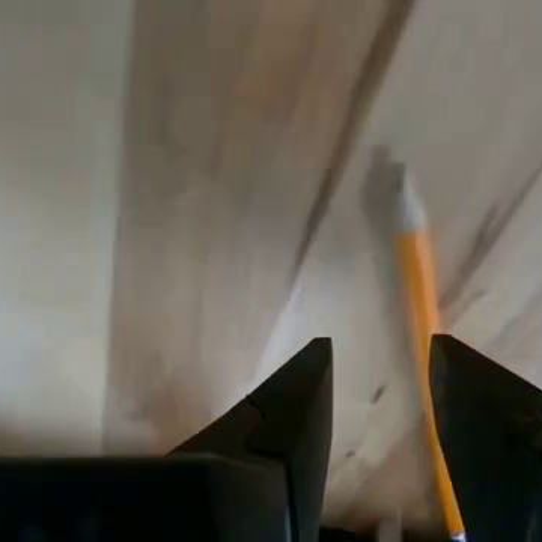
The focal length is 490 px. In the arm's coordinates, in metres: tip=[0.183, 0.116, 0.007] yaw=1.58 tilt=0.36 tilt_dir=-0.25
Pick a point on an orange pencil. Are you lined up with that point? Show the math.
Orange pencil: at (419, 307)
Where the gripper would land: (389, 307)
Gap right in the picture ≈ 0.007 m
Gap up in the picture ≈ 0.001 m
Picture right, in the arm's axes = (cos(yaw), sin(yaw)) = (cos(1.58), sin(1.58)) = (-0.009, 1.000)
Picture up, in the arm's axes = (-sin(yaw), cos(yaw)) = (-1.000, -0.009)
Move = gap right * picture right + gap up * picture up = 0.007 * (-0.009, 1.000) + 0.001 * (-1.000, -0.009) = (-0.001, 0.007) m
Goal = tip + move = (0.183, 0.116) + (-0.001, 0.007) = (0.182, 0.123) m
Distance to move = sqrt((-0.001)^2 + 0.007^2) = 0.007 m
Lined up (within 0.02 m)? 0.007 < 0.02, so yes
